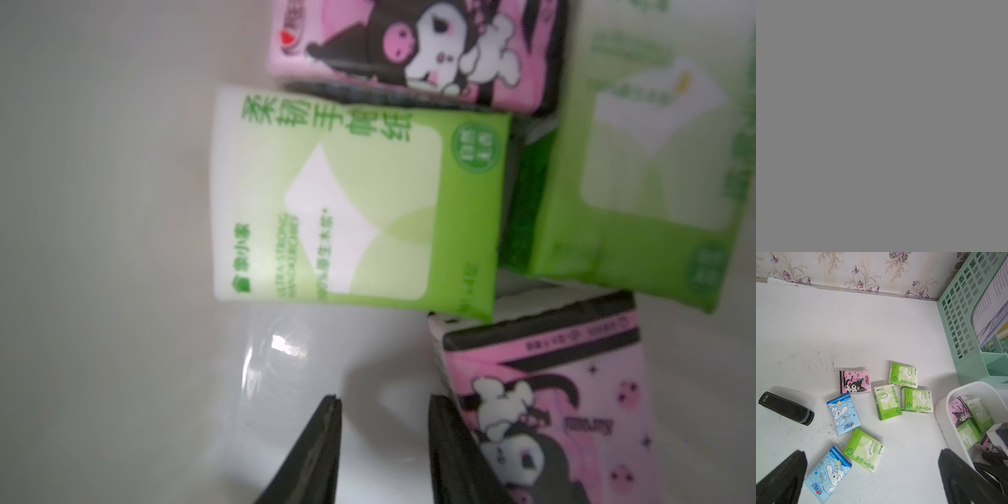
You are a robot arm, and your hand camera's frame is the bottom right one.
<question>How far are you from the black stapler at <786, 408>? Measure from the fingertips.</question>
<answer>The gap is 24.8 centimetres.</answer>
